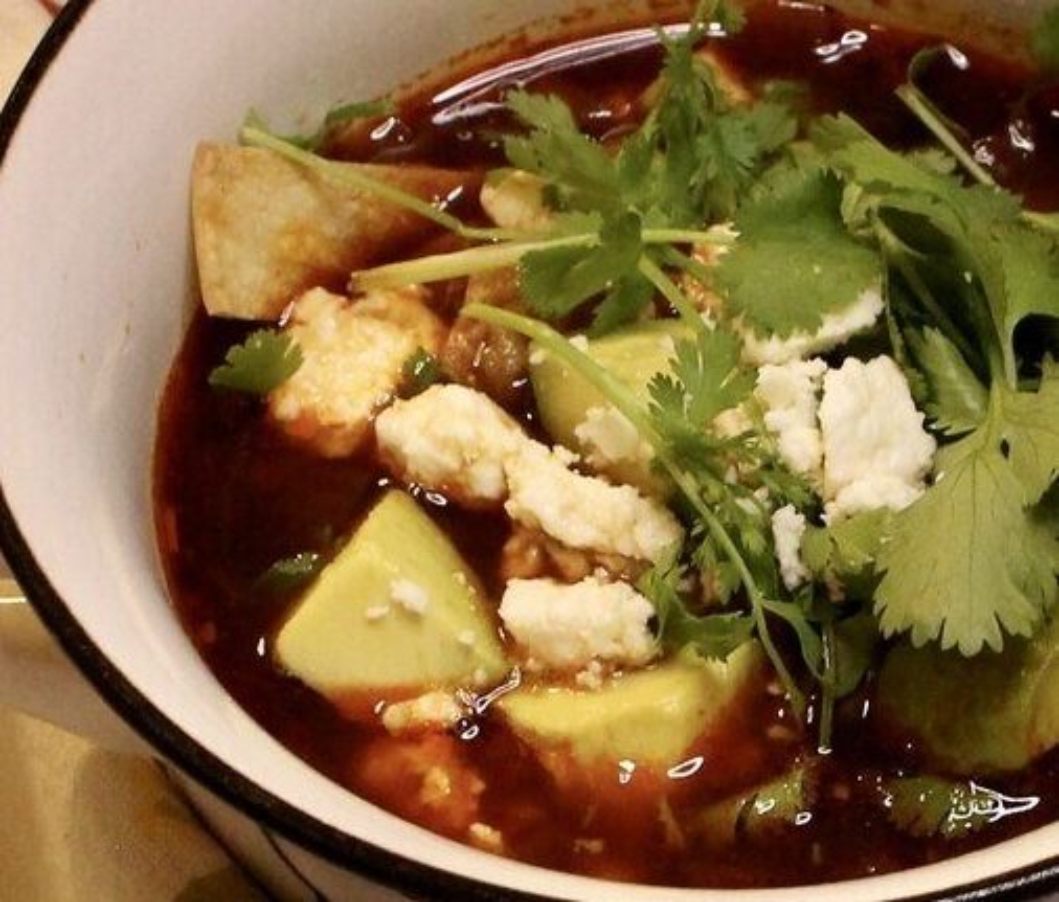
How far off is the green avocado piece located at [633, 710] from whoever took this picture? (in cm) 26.3 cm from the camera.
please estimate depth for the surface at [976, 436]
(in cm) Maybe 25.9 cm.
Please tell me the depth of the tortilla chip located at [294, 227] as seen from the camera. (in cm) I'd estimate 30.5 cm.
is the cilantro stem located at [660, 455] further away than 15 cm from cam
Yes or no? Yes
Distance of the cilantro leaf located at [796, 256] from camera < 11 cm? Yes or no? No
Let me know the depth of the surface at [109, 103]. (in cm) The depth is 27.9 cm.
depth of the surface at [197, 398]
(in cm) The surface at [197, 398] sits about 30.0 cm away.
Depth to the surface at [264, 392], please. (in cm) About 29.8 cm.
